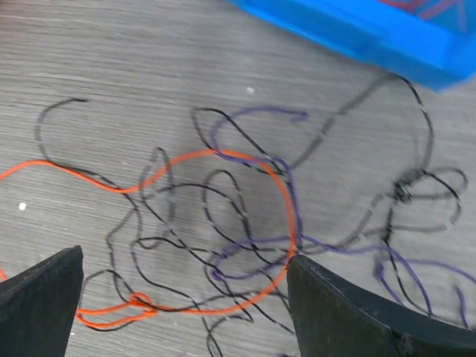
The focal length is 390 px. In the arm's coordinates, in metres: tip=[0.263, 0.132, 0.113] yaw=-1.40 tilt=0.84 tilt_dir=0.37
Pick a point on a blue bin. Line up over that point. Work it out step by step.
Blue bin: pixel (435, 51)
Spot straight below the gripper: (218, 232)
Gap right in the picture ~ 0.101 m
Gap up in the picture ~ 0.087 m
Picture right, in the arm's axes = (cos(yaw), sin(yaw)) = (cos(-1.40), sin(-1.40)) = (0.170, -0.985)
Picture up, in the arm's axes = (-sin(yaw), cos(yaw)) = (0.985, 0.170)
Move = gap right * picture right + gap up * picture up = 0.101 * (0.170, -0.985) + 0.087 * (0.985, 0.170) = (0.103, -0.085) m
New position = tip + move = (0.263, 0.132) + (0.103, -0.085) = (0.366, 0.047) m
Length of the move = sqrt(0.103**2 + (-0.085)**2) = 0.134 m
Already lined up (within 0.02 m)? 0.134 >= 0.02, so no
